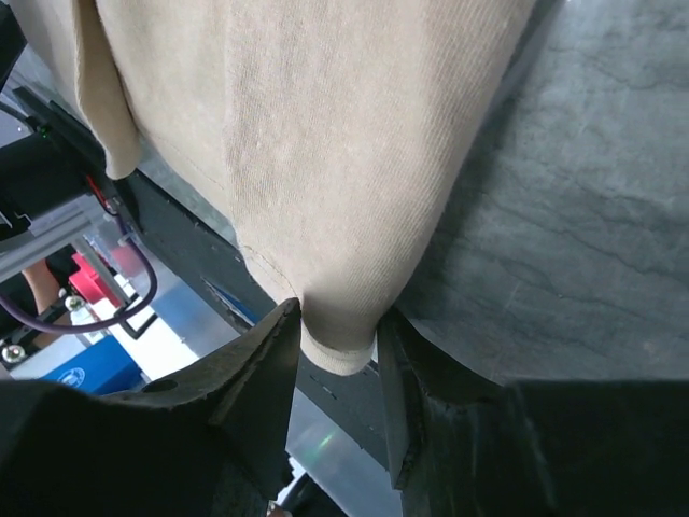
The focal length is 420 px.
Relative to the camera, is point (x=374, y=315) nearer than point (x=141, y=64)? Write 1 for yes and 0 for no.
1
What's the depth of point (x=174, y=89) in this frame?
6.4 inches
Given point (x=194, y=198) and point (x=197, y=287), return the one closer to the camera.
point (x=194, y=198)
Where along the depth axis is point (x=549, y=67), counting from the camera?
2.5 inches
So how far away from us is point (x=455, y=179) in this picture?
3.5 inches
